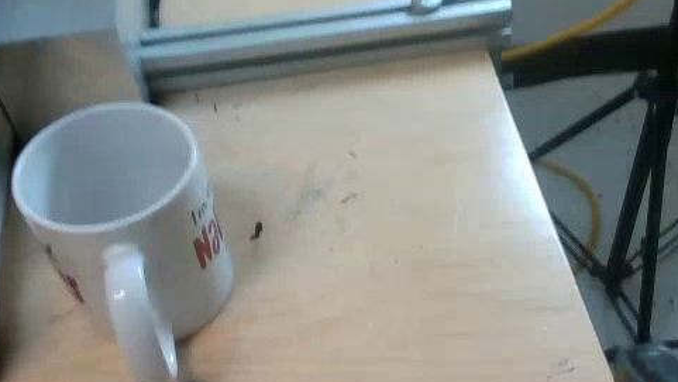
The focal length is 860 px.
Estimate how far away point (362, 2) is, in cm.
62.3
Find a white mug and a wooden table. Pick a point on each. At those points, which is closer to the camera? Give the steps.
White mug: at (127, 229), depth: about 36.7 cm
Wooden table: at (381, 306), depth: about 44.4 cm
Depths: 36.7 < 44.4
Closer: white mug
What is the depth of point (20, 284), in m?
0.47
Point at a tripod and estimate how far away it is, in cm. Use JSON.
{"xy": [656, 151], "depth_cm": 108.7}
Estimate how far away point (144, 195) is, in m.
0.45
